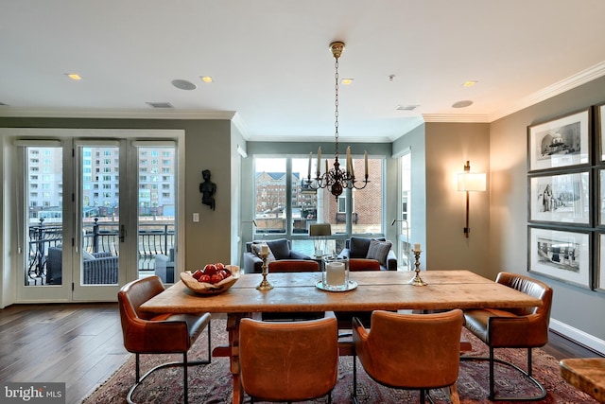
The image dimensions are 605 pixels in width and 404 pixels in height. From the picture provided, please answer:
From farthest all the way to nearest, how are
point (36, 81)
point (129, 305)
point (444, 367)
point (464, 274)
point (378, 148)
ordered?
point (378, 148), point (36, 81), point (464, 274), point (129, 305), point (444, 367)

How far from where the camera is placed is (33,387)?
7.15 ft

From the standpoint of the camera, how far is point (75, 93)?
323 centimetres

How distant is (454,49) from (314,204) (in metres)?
3.72

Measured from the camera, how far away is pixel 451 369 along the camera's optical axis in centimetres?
151

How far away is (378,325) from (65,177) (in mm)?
4606

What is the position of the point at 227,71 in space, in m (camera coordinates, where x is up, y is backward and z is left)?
(1.28, -2.71, 0.74)

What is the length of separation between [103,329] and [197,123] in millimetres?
2791

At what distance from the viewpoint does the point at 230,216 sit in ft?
12.8

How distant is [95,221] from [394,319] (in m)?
4.28

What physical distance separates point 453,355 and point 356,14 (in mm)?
2189

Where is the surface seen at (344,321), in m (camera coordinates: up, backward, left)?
(-1.07, -2.48, -0.38)

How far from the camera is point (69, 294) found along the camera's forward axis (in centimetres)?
394

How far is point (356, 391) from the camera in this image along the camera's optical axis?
212cm

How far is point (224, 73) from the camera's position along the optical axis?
2750 millimetres

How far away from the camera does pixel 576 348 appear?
274 cm

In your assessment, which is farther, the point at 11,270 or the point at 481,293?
the point at 11,270

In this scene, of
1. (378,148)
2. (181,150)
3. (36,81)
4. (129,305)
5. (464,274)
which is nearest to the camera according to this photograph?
(129,305)

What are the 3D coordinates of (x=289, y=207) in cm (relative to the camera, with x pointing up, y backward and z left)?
(-11, -559, 26)

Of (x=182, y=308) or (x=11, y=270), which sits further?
(x=11, y=270)

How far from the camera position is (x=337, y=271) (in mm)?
2031

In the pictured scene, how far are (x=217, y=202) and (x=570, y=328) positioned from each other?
4.34 metres

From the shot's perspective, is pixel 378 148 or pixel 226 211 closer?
pixel 226 211
